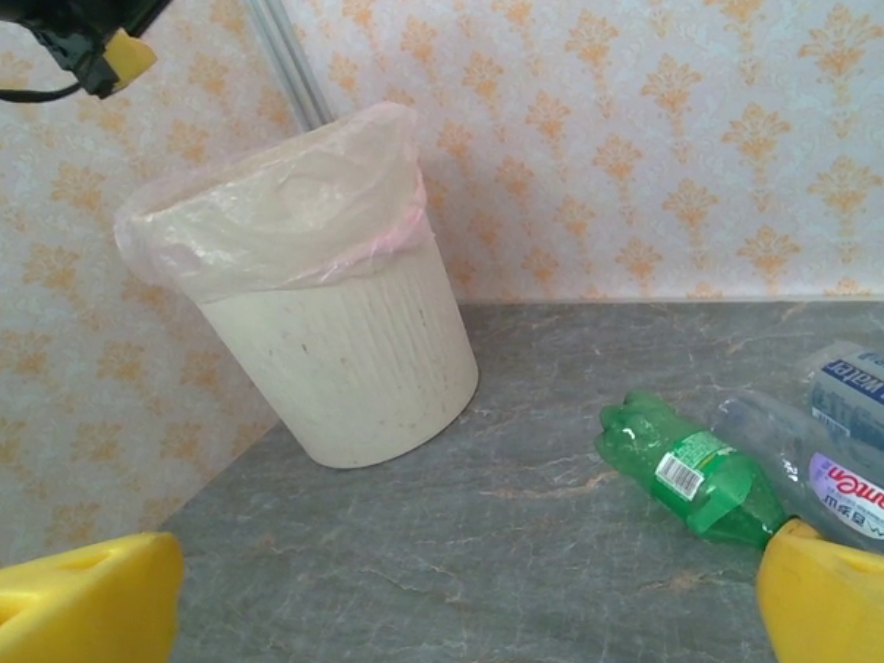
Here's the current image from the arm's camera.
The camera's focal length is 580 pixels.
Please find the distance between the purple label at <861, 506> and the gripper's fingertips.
30.6cm
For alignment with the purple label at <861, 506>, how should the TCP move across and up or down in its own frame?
Right 21.2cm, down 14.0cm
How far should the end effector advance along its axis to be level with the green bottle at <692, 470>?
22.2cm
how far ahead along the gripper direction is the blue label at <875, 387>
24.5cm
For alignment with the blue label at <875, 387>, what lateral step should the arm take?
Right 25.7cm
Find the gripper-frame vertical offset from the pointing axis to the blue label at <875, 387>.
Down 10.9cm
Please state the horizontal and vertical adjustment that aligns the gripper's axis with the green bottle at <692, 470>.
Right 14.0cm, down 15.5cm
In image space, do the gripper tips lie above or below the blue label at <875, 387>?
Below
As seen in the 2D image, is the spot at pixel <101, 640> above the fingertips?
No
